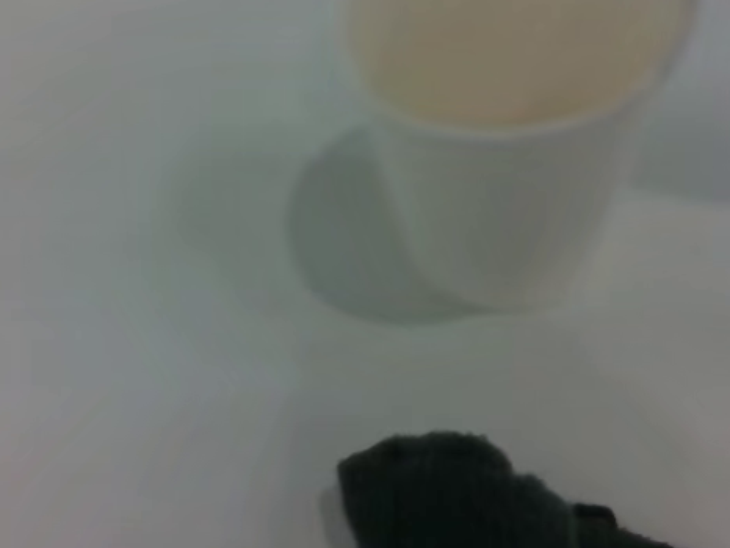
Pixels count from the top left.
How far away does the point at [119, 398] sit from the point where this was shot? Use mm.
Answer: approx. 245 mm
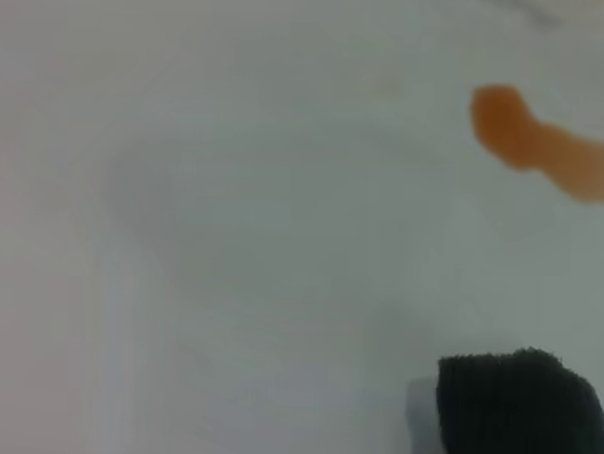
How far away does the stain near [561, 154] sit from the point where this was shot? Use mm.
Answer: approx. 358 mm
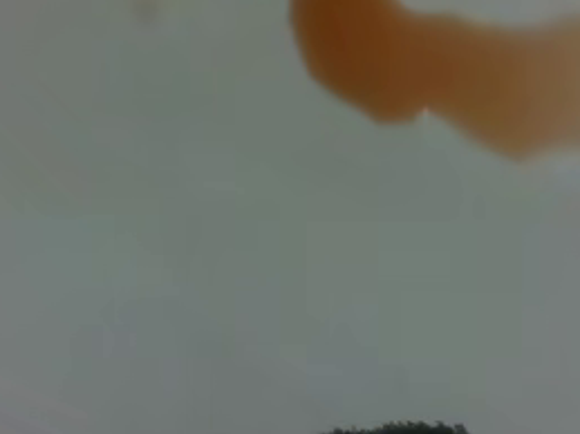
How far away does the point at [256, 189] sit from the point where this was shot? Use mm.
Answer: approx. 253 mm
